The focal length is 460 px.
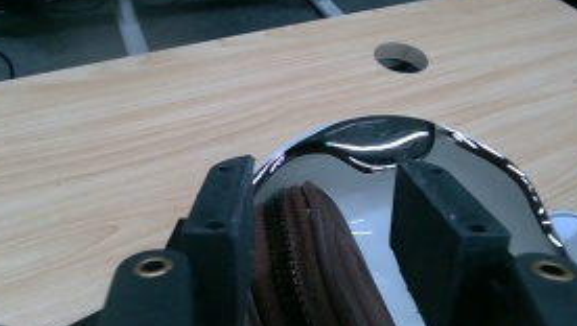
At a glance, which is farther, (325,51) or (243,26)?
(243,26)

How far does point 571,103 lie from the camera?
1.288ft

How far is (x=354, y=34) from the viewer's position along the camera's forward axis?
44.4cm

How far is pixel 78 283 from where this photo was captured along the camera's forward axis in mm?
242

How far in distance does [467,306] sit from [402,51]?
0.390 meters

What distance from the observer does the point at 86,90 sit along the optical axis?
353mm

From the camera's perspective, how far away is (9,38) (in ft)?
5.081

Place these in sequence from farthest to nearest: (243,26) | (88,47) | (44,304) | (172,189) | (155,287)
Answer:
1. (243,26)
2. (88,47)
3. (172,189)
4. (44,304)
5. (155,287)

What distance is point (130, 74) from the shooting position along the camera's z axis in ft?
1.223

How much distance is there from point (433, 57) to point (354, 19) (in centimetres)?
9.1

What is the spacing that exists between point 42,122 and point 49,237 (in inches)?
4.16

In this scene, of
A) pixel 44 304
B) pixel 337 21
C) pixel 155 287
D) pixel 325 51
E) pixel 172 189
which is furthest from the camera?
pixel 337 21

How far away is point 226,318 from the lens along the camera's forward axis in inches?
2.99

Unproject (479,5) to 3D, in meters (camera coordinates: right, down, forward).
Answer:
(0.212, -0.175, 0.508)

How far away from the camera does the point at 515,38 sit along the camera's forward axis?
461mm

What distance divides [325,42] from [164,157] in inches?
7.88

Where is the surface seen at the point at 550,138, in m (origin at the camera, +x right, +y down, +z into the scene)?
(0.205, -0.019, 0.357)

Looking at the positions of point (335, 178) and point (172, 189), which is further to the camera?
point (172, 189)

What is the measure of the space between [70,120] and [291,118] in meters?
0.164

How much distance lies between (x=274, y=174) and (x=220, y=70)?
246 mm

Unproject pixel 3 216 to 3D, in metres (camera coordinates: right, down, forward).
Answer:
(-0.171, 0.032, 0.267)

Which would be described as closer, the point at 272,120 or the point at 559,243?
the point at 559,243

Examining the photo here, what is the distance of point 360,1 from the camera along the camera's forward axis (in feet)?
6.624
